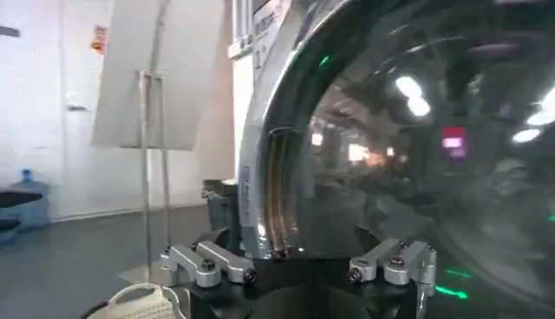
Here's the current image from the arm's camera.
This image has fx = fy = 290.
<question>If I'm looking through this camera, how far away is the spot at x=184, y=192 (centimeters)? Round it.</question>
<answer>approximately 382 centimeters</answer>
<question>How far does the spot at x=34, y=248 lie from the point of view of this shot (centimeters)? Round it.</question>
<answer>approximately 212 centimeters</answer>
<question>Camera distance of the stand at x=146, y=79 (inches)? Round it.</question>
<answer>approximately 57 inches</answer>
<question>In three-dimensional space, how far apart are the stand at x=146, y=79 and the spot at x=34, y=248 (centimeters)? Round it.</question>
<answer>approximately 170 centimeters</answer>
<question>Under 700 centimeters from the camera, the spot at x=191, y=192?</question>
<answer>yep</answer>
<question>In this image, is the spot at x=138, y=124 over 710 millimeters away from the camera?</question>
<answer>yep</answer>
